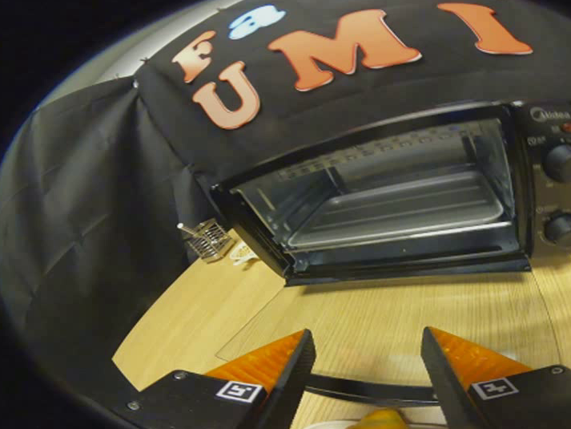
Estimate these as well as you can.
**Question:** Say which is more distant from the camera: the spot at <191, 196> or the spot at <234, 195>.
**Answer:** the spot at <191, 196>

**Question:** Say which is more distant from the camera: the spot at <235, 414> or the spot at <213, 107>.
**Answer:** the spot at <213, 107>

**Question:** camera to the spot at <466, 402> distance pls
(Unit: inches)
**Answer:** ~1.7 in

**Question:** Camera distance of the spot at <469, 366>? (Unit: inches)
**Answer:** ~2.4 in

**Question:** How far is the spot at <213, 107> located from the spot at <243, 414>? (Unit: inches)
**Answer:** ~37.8 in

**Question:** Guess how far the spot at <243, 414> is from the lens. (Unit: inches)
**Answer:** ~2.1 in

